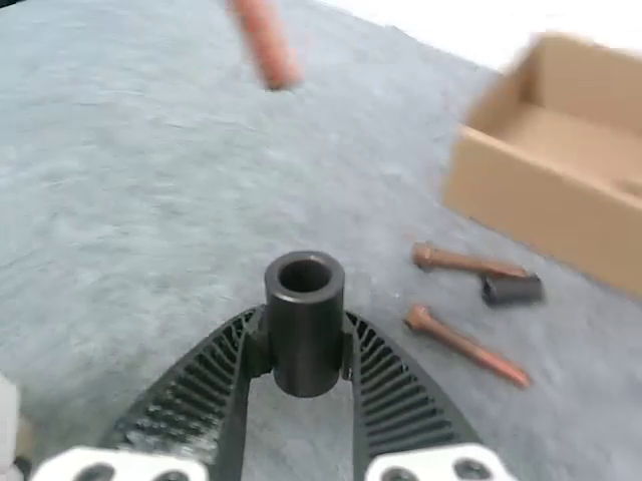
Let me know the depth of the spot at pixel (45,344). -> 26.1 cm or so.
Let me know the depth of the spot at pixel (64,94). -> 41.8 cm or so.
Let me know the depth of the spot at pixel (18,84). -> 42.5 cm or so.
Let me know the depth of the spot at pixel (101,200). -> 33.5 cm or so.
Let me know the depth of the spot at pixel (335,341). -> 12.0 cm or so.
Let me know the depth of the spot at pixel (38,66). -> 44.6 cm or so.
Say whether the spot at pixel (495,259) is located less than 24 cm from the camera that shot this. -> No
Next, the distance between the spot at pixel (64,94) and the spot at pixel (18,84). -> 5.1 cm or so.
